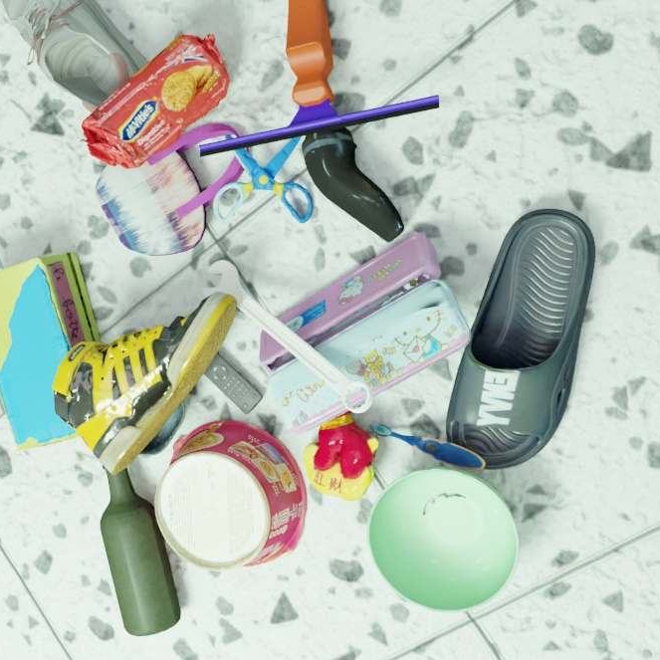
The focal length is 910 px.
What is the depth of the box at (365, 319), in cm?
92.8
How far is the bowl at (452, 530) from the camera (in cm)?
94.0
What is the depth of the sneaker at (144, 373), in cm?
99.2
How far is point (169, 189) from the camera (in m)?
0.978
